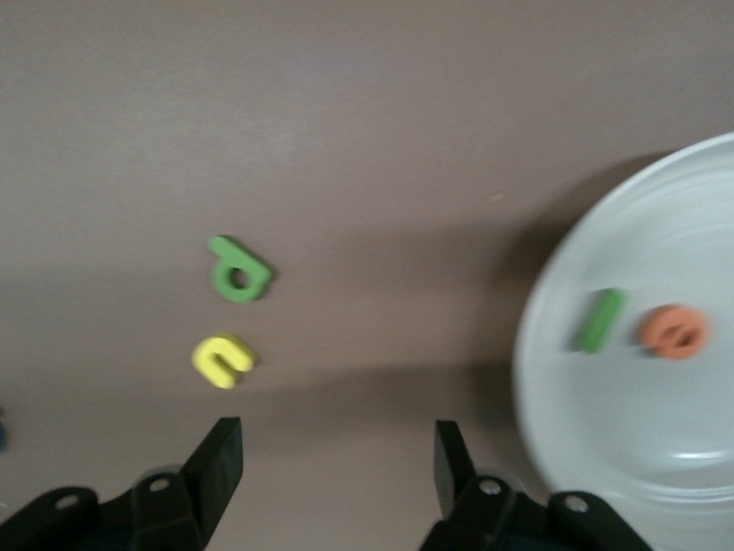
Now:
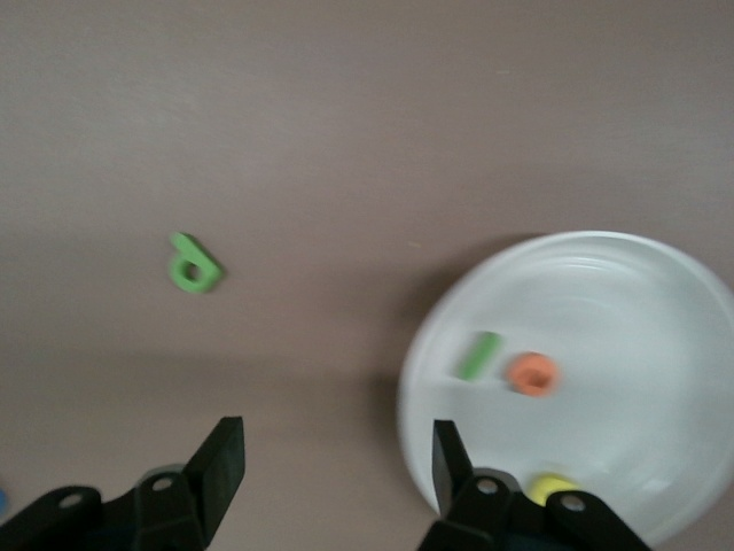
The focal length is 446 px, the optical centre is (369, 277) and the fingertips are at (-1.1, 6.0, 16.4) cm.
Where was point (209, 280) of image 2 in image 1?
[260, 284]
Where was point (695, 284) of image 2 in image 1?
out of view
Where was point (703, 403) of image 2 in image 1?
out of view
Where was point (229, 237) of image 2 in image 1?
[274, 229]
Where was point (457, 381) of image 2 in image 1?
[574, 356]
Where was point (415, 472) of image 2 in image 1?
[543, 467]
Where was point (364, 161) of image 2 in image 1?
[418, 106]
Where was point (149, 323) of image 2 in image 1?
[201, 345]
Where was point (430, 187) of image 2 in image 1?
[507, 122]
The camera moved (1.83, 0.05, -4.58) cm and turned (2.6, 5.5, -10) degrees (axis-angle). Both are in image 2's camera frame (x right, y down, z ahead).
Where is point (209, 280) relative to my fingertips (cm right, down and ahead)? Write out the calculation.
In image 1: (260, 284)
Lens distortion: small
Without the rotation = (260, 284) rotated by (-2.6, -5.5, 10) degrees = (212, 281)
Shift in x = 212 - 209 = 3 px, too small to triangulate
Estimated depth ≈ 25.2 cm
Right of the camera = (x - centre x) × depth / focal length = (209 - 369) × 25.2 / 446 = -9.0 cm
Down from the camera = (y - centre y) × depth / focal length = (280 - 277) × 25.2 / 446 = 0.2 cm
Offset = (right, down, depth) - fingertips = (-9.0, 0.2, 25.2) - (-1.1, 6.0, 16.4) = (-7.9, -5.8, 8.8) cm
Is that point where the fingertips would close? no
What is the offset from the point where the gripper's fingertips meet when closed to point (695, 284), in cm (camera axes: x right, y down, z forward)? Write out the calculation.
In image 1: out of view, so can't triangulate
Estimated depth ≈ 24.0 cm
Right of the camera ≈ 17.8 cm
Down from the camera ≈ 0.4 cm
Offset = (right, down, depth) - fingertips = (17.8, 0.4, 24.0) - (-1.1, 6.0, 16.4) = (18.9, -5.6, 7.6) cm
Is that point where the fingertips would close? no
